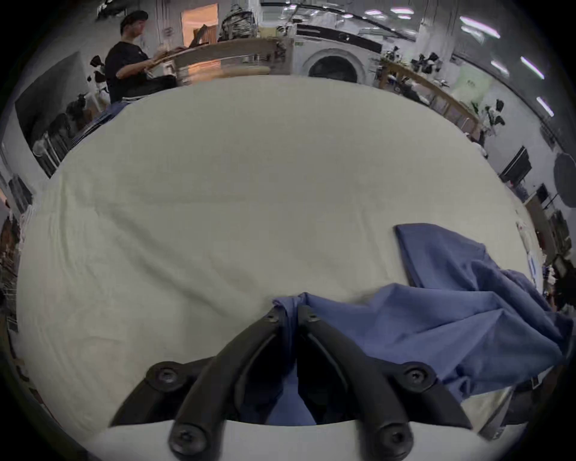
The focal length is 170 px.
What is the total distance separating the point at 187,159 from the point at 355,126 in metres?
0.290

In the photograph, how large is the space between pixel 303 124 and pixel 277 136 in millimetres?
60

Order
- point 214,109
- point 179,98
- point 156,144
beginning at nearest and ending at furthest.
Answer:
point 156,144 → point 214,109 → point 179,98

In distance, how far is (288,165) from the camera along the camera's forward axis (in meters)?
0.195

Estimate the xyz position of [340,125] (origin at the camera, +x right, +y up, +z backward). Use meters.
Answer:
(0.094, 0.188, -0.261)

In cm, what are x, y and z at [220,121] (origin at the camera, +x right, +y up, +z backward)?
(-11.8, 19.0, -24.2)

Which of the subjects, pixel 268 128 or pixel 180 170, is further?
pixel 268 128

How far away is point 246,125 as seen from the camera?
23.7 cm

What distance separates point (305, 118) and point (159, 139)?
0.865 ft

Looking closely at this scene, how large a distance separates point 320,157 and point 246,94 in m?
0.300

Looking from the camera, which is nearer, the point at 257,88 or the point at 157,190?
the point at 157,190

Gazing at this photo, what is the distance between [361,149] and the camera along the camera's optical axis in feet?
0.753

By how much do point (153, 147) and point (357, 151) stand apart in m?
0.329

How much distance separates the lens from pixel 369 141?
0.805 feet

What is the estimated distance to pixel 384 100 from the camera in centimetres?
42.5

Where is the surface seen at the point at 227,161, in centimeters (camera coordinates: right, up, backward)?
(-7.4, 8.6, -19.1)

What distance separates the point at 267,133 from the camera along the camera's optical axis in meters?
0.226

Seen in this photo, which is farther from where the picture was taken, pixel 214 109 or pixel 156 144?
pixel 214 109

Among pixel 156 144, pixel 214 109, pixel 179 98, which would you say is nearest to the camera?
pixel 156 144

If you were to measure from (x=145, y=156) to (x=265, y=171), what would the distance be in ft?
0.681

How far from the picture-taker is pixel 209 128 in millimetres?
229

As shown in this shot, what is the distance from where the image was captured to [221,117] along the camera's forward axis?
0.820 ft

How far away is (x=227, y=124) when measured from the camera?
9.29 inches
